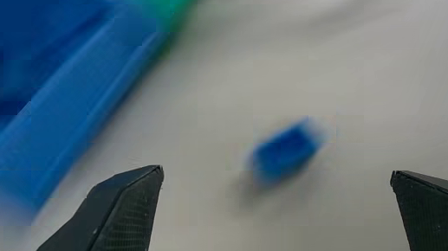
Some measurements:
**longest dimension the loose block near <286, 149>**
about 39mm

